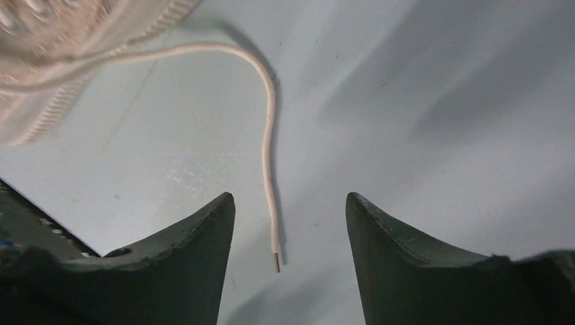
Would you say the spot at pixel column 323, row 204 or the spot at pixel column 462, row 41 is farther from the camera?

Between the spot at pixel column 462, row 41 and the spot at pixel column 323, row 204, the one that lies farther from the camera is the spot at pixel column 323, row 204.

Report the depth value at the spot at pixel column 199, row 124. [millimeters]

In camera coordinates, the spot at pixel column 199, row 124 has a depth of 198 millimetres.

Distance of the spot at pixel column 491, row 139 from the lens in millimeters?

The camera is separated from the spot at pixel column 491, row 139 by 165 millimetres.

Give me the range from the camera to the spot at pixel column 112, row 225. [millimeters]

The distance between the lens and the spot at pixel column 112, row 225 is 250 millimetres.

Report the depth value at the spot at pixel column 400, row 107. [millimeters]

The distance from the camera to the spot at pixel column 400, row 107 is 169 millimetres.

